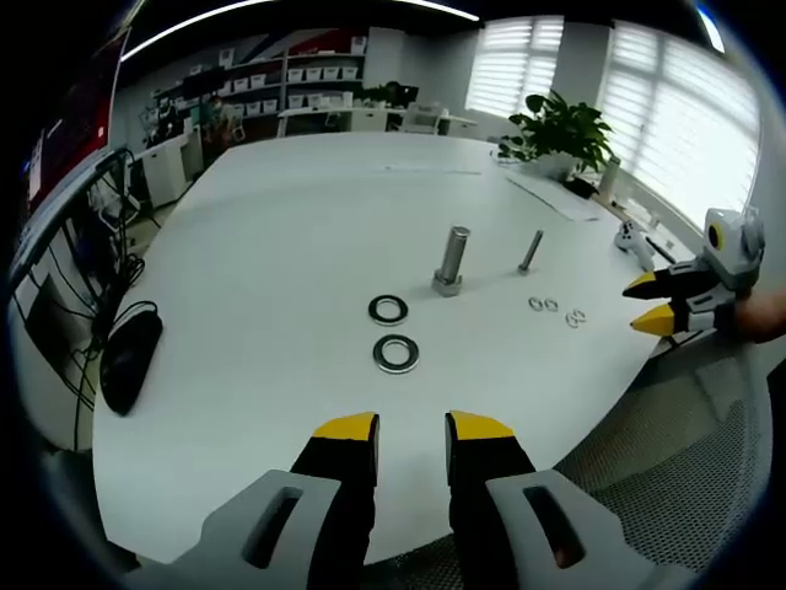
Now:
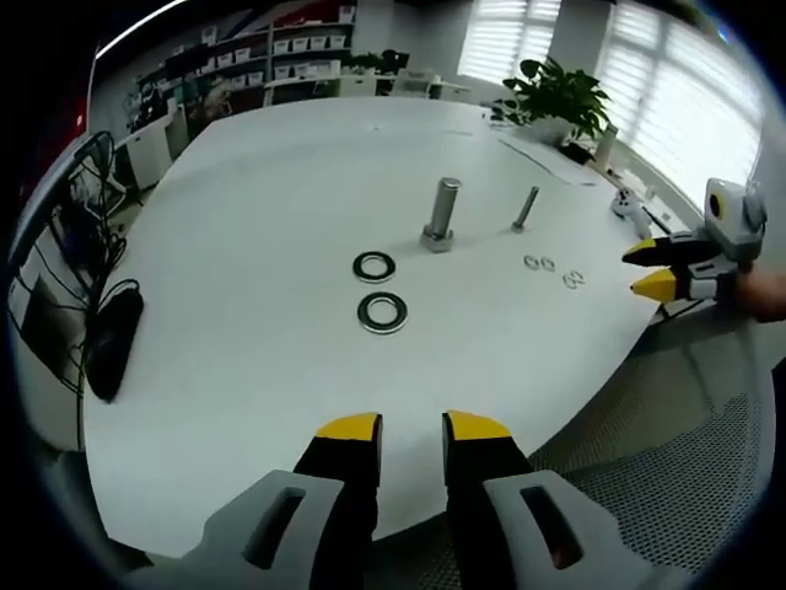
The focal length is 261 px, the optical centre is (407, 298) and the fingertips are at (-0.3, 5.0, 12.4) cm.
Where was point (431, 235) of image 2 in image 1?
[442, 280]
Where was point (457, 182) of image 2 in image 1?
[466, 231]
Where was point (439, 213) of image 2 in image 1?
[449, 259]
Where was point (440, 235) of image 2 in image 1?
[450, 280]
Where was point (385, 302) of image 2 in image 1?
[399, 344]
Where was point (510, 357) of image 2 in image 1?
[513, 394]
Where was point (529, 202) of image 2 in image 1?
[534, 245]
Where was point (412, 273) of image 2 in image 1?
[423, 316]
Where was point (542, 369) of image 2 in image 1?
[543, 405]
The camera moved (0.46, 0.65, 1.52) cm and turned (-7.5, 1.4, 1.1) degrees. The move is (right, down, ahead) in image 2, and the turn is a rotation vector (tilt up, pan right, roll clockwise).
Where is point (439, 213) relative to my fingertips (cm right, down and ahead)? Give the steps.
Same point in image 1: (449, 259)
Lens distortion: too large to triangulate
Estimated depth ≈ 21.5 cm
Right of the camera ≈ 2.7 cm
Down from the camera ≈ -7.4 cm
From the fingertips = (right, down, depth) - fingertips = (2.7, -7.4, 21.5) - (-0.3, 5.0, 12.4) = (3.0, -12.4, 9.1) cm
Between the fingers? no
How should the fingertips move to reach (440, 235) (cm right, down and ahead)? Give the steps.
Same point in image 1: (450, 280)
Lens distortion: too large to triangulate
Estimated depth ≈ 23.2 cm
Right of the camera ≈ 3.0 cm
Down from the camera ≈ -5.8 cm
From the fingertips = (right, down, depth) - fingertips = (3.0, -5.8, 23.2) - (-0.3, 5.0, 12.4) = (3.3, -10.8, 10.8) cm
Between the fingers? no
